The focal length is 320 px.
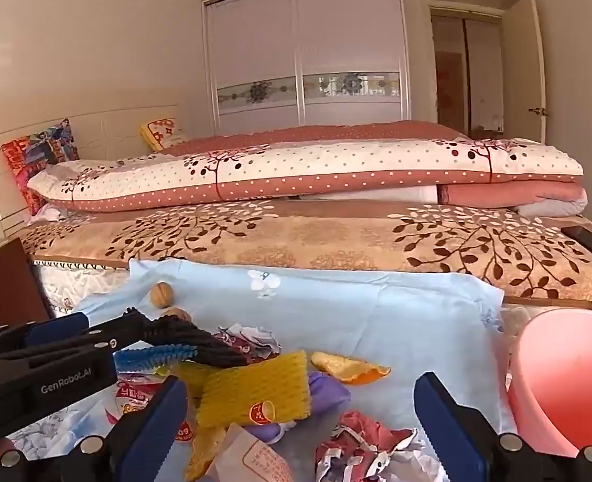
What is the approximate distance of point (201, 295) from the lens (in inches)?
16.34

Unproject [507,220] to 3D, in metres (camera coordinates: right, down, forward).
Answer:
(0.423, -0.057, 0.553)

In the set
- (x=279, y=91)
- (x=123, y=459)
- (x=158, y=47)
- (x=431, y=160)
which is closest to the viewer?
(x=123, y=459)

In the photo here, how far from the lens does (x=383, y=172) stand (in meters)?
0.638

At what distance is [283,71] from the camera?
255.9cm

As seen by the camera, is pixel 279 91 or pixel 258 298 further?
pixel 279 91

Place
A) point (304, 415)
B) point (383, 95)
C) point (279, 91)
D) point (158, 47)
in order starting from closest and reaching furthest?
point (304, 415) → point (158, 47) → point (383, 95) → point (279, 91)

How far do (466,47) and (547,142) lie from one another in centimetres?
152.1

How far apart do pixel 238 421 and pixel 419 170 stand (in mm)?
580

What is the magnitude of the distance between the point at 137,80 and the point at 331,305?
216.2cm

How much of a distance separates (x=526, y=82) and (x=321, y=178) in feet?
8.764

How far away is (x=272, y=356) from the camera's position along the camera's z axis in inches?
10.81

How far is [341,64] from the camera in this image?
7.845 ft

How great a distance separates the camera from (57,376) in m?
0.096

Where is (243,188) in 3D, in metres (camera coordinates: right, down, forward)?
(-0.122, -0.125, 0.747)

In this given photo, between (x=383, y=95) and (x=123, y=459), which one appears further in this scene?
(x=383, y=95)

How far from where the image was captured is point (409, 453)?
0.151 m

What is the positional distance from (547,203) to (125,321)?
0.784m

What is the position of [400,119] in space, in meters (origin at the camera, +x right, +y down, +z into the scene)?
(0.829, -1.011, 2.411)

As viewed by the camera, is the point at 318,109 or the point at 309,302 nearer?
the point at 309,302

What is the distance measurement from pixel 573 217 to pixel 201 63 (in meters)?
2.999

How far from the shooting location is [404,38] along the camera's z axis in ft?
7.047

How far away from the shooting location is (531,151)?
0.531 metres
